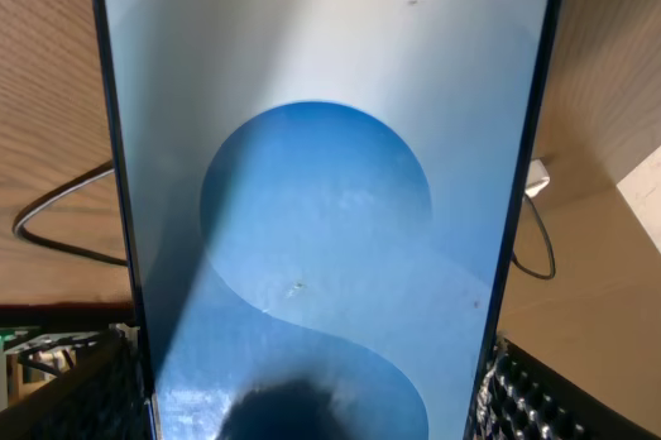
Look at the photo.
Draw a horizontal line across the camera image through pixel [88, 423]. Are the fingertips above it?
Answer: Yes.
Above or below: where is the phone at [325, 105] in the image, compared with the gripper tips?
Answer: In the image, the phone at [325, 105] is above the gripper tips.
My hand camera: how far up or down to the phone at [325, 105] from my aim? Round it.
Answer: Move 6 cm up.
